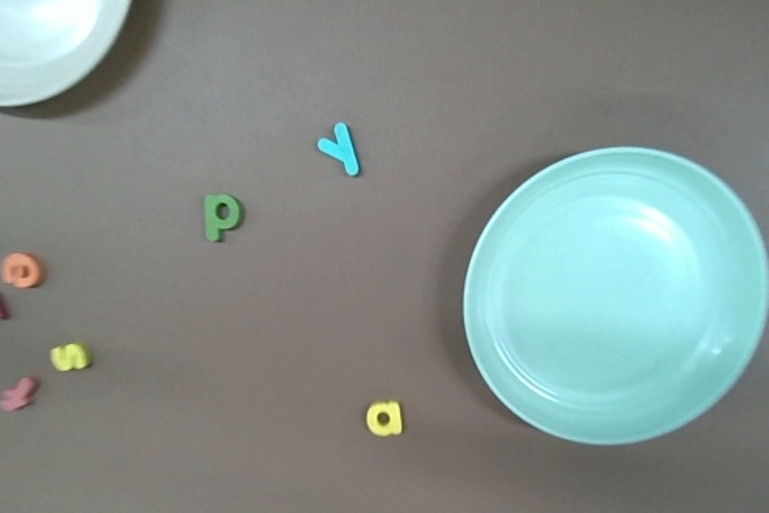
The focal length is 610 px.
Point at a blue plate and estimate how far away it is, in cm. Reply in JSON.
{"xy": [618, 294], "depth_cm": 41.9}
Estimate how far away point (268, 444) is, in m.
0.466
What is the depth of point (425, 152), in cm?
41.4
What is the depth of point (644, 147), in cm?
40.4
